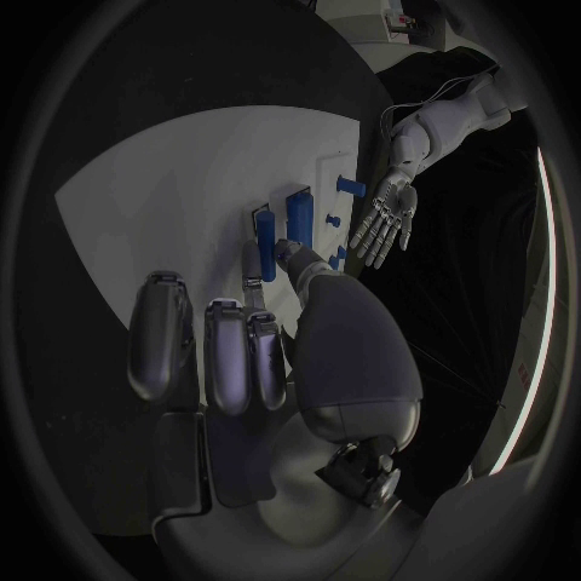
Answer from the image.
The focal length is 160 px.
The spot at pixel (x=374, y=214) vs the spot at pixel (x=318, y=133), which is nearer the lens?
Of the spot at pixel (x=374, y=214) and the spot at pixel (x=318, y=133), the shallower in depth is the spot at pixel (x=318, y=133).
Need the closer of the block near (x=297, y=210) and the spot at pixel (x=345, y=143) to the camera.
Depth-wise, of the block near (x=297, y=210) and the spot at pixel (x=345, y=143), the nearer is the block near (x=297, y=210).
Which is the far one, the spot at pixel (x=289, y=300) or the spot at pixel (x=247, y=183)?
Between the spot at pixel (x=289, y=300) and the spot at pixel (x=247, y=183), the object deeper in the scene is the spot at pixel (x=289, y=300).
How far off is the spot at pixel (x=225, y=271) from whoever took this picture? Measure in inches.
In this image, the depth of the spot at pixel (x=225, y=271) is roughly 5.8 in.
Can you tell how far the spot at pixel (x=216, y=178) is from the camera? Measure in inches.
From the viewpoint of this photo, the spot at pixel (x=216, y=178) is 4.2 in away.
Roughly how far is the block near (x=297, y=210) from the spot at pixel (x=216, y=178) in the actual scene? Measure in inches.
Going straight from the block near (x=297, y=210) to the spot at pixel (x=216, y=178) covers 3.1 in.
